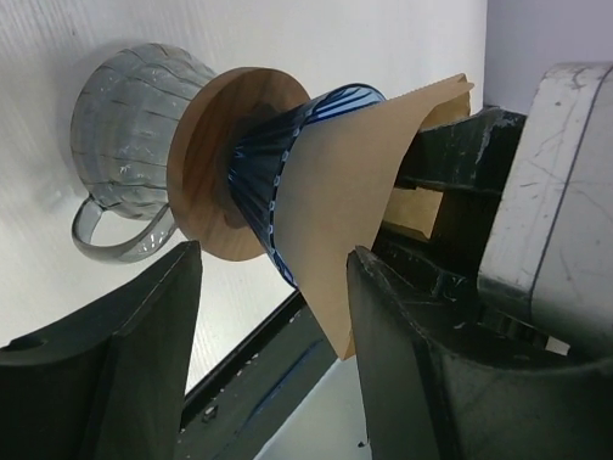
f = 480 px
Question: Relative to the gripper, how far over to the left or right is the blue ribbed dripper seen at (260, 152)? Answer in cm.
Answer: 0.5 centimeters left

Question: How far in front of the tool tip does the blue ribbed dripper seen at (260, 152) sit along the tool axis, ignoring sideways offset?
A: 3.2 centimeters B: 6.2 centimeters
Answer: B

